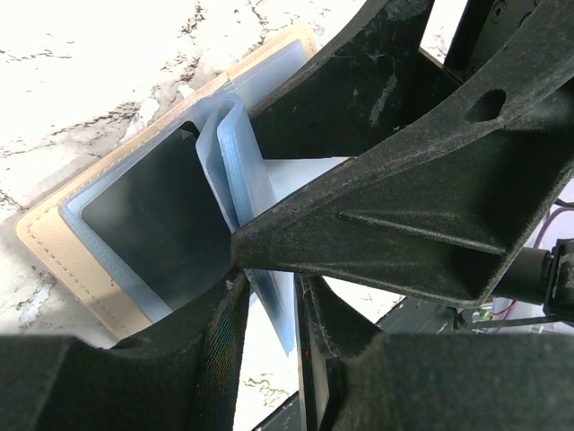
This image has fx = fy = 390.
the spot at <270, 148> depth	0.172 m
the spot at <349, 312> camera distance	0.093 m
the spot at <199, 189> camera range	0.161 m
the spot at <3, 37> depth from viewpoint	0.116 m
